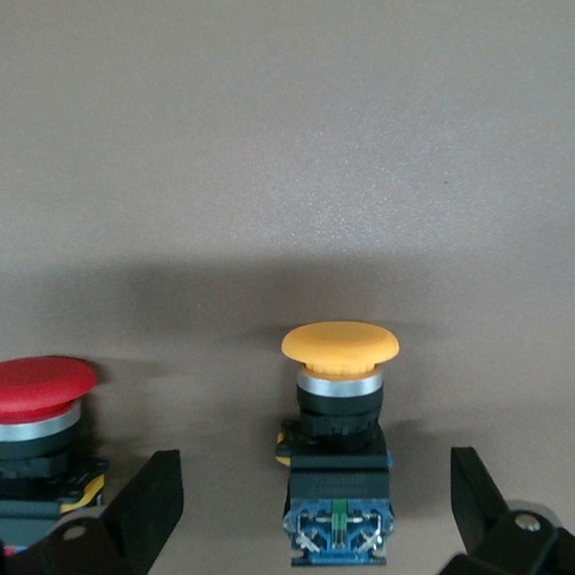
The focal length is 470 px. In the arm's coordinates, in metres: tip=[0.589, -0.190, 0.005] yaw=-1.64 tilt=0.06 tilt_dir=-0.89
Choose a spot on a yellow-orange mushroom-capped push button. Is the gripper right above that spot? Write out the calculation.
Yellow-orange mushroom-capped push button: at (337, 350)
Going straight down, the gripper lands at: (316, 458)
Gap right in the image ≈ 0.007 m
Gap up in the image ≈ 0.041 m
Image right, in the arm's axes = (cos(yaw), sin(yaw)) = (cos(-1.64), sin(-1.64)) = (-0.069, -0.998)
Image up, in the arm's axes = (-sin(yaw), cos(yaw)) = (0.998, -0.069)
Move = gap right · image right + gap up · image up = 0.007 · (-0.069, -0.998) + 0.041 · (0.998, -0.069) = (0.040, -0.010) m
Goal = tip + move = (0.589, -0.190) + (0.040, -0.010) = (0.629, -0.200) m
Length of the move = √(0.040² + (-0.010)²) = 0.041 m
Lined up (within 0.02 m)? 0.041 ≥ 0.02, so no
